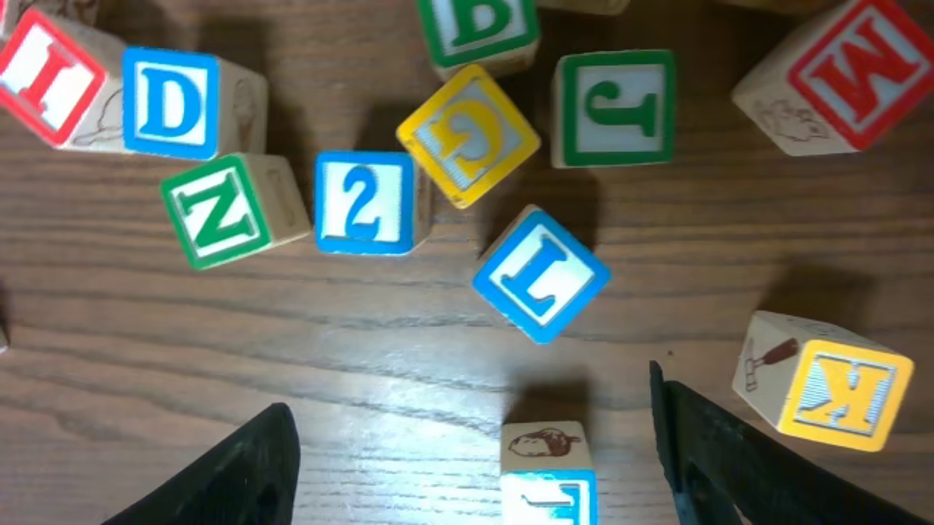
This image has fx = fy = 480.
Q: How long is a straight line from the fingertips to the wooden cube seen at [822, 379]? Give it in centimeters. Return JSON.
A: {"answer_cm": 11.2}
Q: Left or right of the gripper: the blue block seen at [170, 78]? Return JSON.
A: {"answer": "left"}
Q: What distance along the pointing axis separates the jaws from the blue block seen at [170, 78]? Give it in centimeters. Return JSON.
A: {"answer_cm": 7.5}
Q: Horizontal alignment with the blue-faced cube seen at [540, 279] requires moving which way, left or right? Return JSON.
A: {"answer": "right"}
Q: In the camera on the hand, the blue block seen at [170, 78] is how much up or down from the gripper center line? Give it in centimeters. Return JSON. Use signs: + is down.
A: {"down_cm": -6.3}
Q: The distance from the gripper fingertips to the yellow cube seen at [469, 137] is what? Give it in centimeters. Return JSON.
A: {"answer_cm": 7.9}
